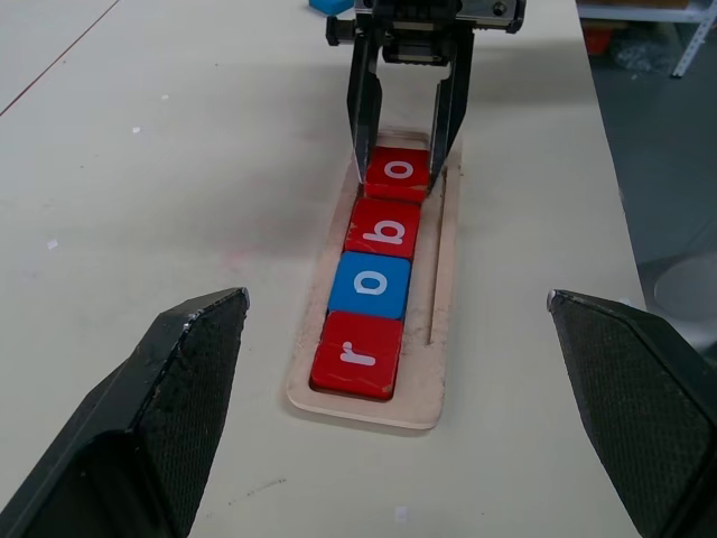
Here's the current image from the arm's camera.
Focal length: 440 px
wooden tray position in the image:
431,337
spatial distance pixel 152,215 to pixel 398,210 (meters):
0.126
